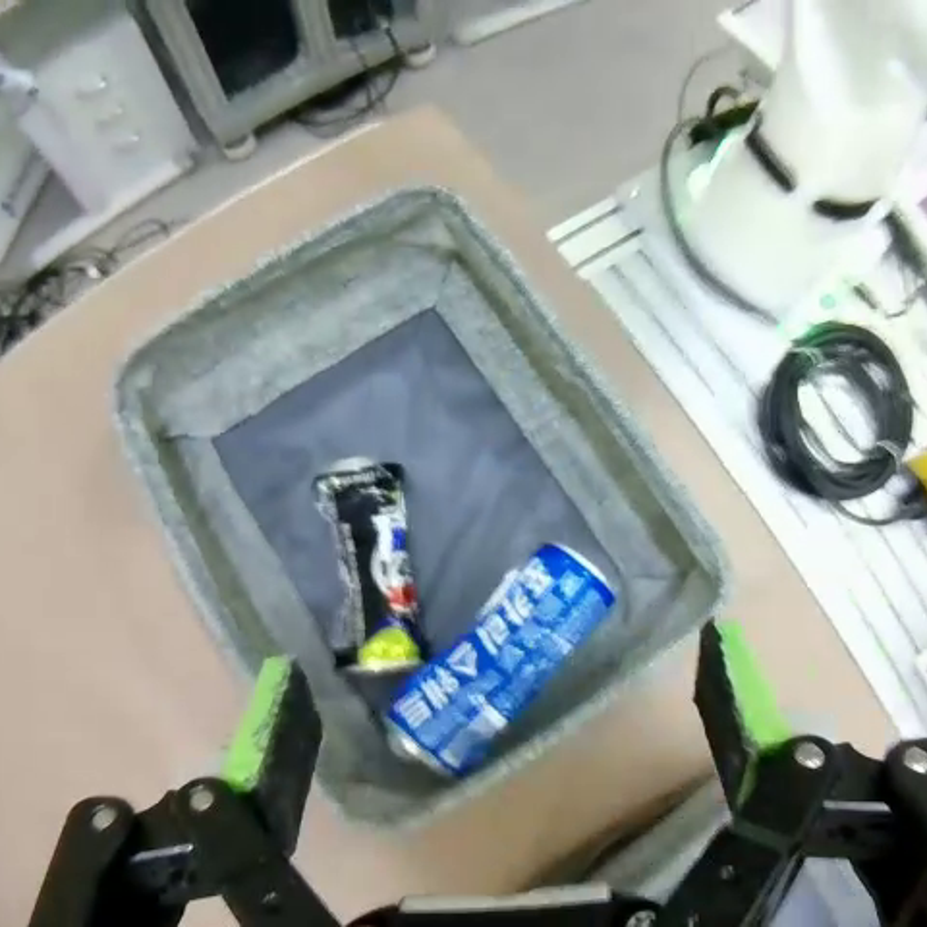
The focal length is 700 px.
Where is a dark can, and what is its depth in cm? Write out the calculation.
Location: (375, 638)
Opposite edges: (357, 457), (379, 672)
Apparent size = √((379 − 357)² + (672 − 457)²) = 216 px
True size ≈ 11.2 cm
Depth = focal length × true size / apparent size = 700 × 11.2 / 216 = 36.3 cm
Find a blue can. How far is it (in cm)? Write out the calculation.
Location: (464, 696)
Opposite edges: (414, 757), (582, 558)
Apparent size = √((582 − 414)² + (757 − 558)²) = 260 px
True size ≈ 12.8 cm
Depth = focal length × true size / apparent size = 700 × 12.8 / 260 = 34.5 cm
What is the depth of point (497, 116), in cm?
152.0
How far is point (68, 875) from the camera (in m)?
0.076
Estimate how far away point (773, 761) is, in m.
0.092
